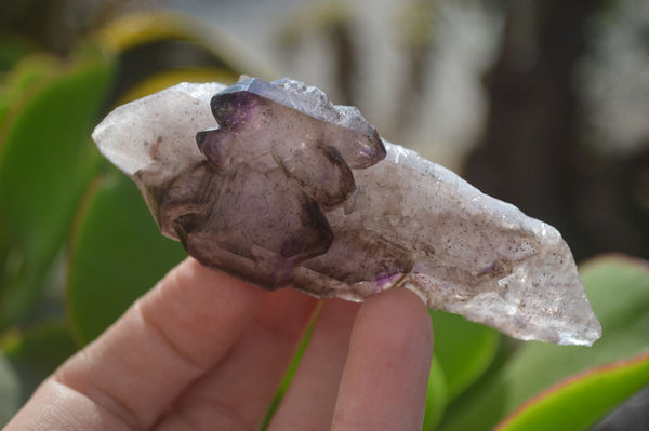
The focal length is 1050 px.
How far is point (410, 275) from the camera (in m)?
0.21
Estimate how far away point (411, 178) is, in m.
0.20
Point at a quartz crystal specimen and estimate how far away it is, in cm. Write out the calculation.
Pixel: (340, 207)
Edges: (106, 121), (599, 328)
Size in pixels = sqrt((599 - 106)^2 + (328 - 121)^2) = 535 px
True size ≈ 10.4 cm
Distance = focal length * true size / size in pixels = 1050 * 10.4 / 535 = 20.4 cm
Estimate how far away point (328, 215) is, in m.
0.21
